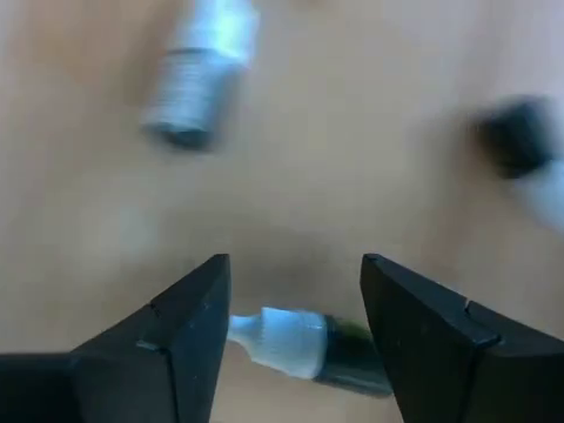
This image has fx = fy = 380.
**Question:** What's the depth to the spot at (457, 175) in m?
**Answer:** 0.128

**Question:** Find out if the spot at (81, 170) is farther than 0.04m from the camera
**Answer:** yes

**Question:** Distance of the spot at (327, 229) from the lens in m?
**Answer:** 0.118

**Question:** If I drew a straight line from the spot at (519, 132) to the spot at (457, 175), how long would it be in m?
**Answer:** 0.021

